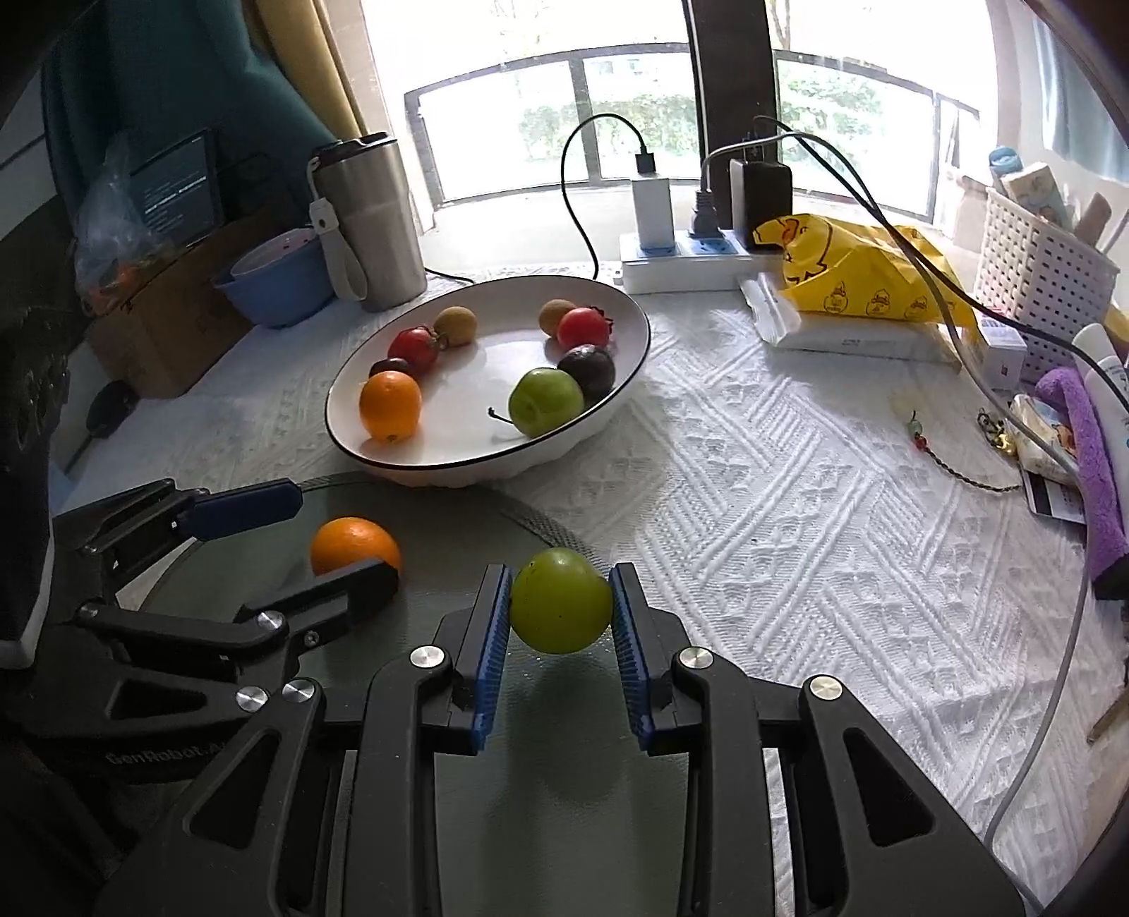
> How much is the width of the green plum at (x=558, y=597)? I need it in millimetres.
28 mm
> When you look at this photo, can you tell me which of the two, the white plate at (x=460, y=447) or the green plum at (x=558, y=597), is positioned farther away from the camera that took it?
The white plate
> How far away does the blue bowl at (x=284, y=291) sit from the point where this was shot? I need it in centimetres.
34.5 cm
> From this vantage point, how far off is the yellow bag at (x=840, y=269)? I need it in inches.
7.1 in
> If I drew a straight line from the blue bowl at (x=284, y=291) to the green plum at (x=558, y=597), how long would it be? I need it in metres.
0.416 m
